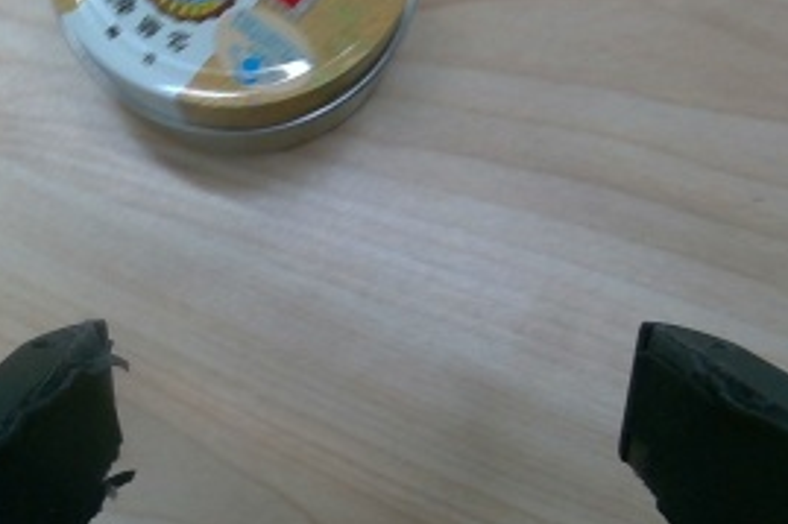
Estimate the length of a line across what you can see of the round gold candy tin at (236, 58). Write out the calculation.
Physical size ~ 5.7 cm
Edge pixels: (80, 58), (388, 58)
Size in the image = 388 - 80 = 308 px
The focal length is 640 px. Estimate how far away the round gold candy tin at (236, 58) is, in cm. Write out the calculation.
Depth = focal length * physical size / size in the image = 640 * 5.7 / 308 = 11.8 cm
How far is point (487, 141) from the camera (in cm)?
13.8
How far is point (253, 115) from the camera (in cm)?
11.6
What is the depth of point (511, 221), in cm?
13.6
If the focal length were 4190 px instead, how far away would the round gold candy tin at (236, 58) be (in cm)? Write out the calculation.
Depth = focal length * physical size / size in the image = 4190 * 5.7 / 308 = 77.5 cm
